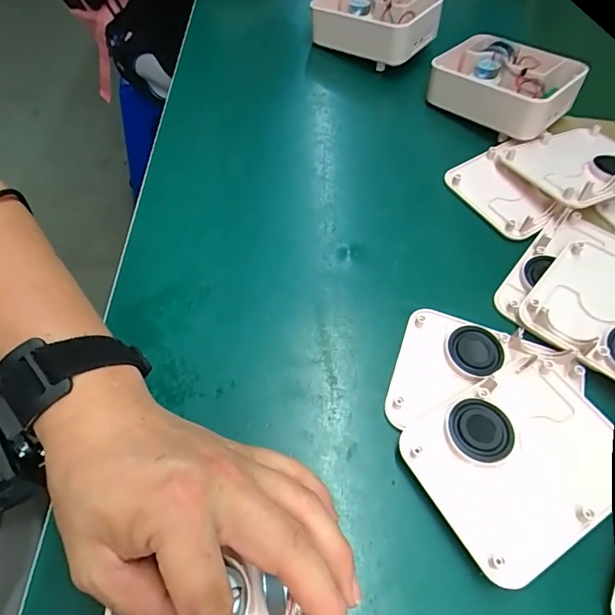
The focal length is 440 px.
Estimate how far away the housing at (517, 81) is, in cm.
45.8
